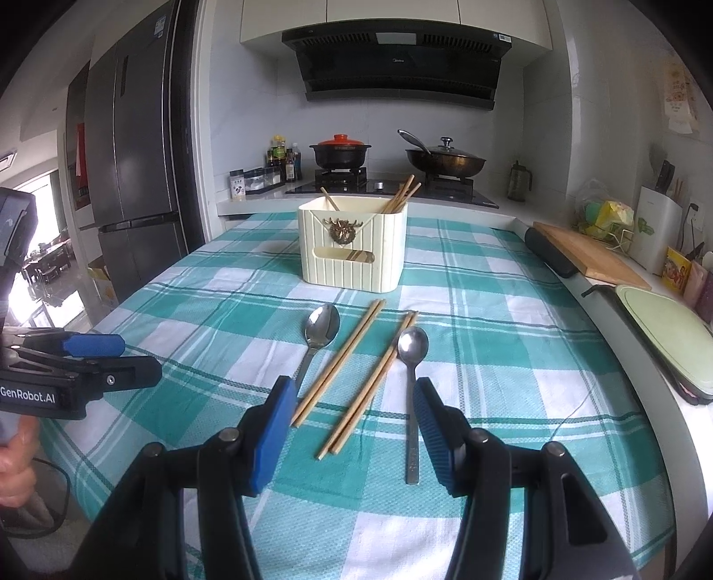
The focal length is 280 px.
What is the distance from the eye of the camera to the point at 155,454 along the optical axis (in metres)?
0.061

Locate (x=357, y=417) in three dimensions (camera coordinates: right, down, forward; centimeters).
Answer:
(0.5, 9.7, 23.0)

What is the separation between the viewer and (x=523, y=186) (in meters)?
0.984

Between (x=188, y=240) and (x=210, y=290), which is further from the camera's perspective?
(x=188, y=240)

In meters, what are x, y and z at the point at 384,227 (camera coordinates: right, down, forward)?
(0.045, -0.112, 0.367)

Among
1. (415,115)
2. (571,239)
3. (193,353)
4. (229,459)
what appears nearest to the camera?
(229,459)

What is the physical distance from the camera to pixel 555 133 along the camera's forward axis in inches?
25.97

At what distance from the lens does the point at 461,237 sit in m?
0.668

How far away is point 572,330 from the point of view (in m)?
0.329

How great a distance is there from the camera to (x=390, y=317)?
0.371 metres

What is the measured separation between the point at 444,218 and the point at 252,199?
67.0 centimetres

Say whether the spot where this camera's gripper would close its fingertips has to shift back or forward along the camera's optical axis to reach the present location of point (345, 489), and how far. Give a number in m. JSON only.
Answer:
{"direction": "forward", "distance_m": 0.047}

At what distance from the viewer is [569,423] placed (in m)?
0.200

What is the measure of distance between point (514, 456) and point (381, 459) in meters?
0.156

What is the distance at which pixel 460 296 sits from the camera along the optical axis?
415 mm

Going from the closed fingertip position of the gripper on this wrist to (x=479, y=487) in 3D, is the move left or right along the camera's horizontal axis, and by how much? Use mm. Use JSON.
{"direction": "right", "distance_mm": 32}

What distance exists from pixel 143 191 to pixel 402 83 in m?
1.234

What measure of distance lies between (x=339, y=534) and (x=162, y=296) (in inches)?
18.99

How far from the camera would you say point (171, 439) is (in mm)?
197

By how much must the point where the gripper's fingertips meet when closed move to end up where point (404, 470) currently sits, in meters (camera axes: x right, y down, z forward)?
(0.041, 0.093, 0.061)

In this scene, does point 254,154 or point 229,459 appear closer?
point 229,459

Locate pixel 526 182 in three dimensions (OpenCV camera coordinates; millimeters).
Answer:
(790, -573, 962)

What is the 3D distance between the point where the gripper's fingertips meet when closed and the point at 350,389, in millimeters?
144

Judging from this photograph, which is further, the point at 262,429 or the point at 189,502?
the point at 189,502

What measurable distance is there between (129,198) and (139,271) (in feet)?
1.279

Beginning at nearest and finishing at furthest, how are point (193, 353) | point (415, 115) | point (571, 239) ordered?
1. point (193, 353)
2. point (571, 239)
3. point (415, 115)

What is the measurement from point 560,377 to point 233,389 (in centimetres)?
37.9
